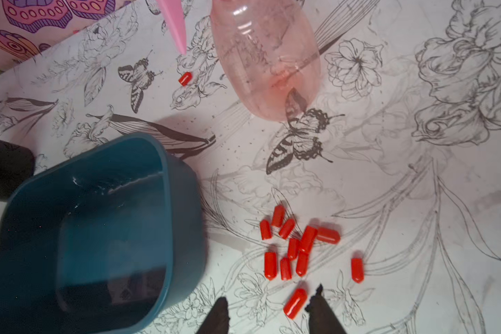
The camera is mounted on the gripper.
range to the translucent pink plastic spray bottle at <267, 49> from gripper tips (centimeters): 15.6
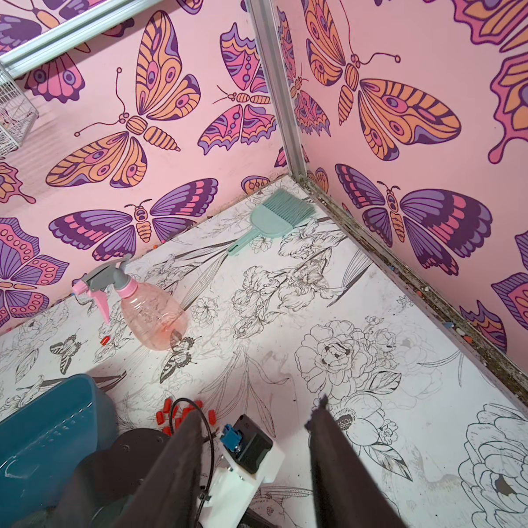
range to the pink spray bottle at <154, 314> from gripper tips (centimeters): 41.1
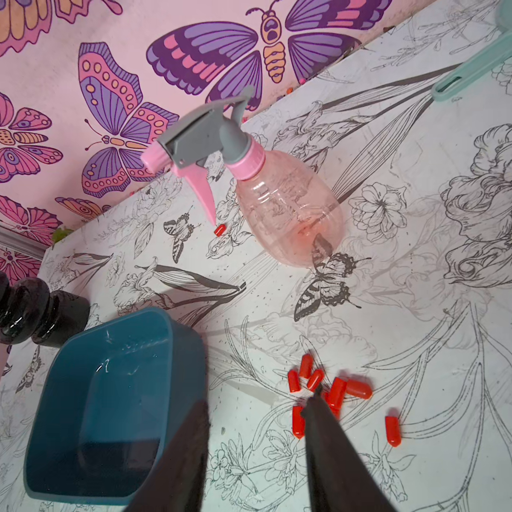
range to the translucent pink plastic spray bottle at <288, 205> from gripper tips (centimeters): 17.0
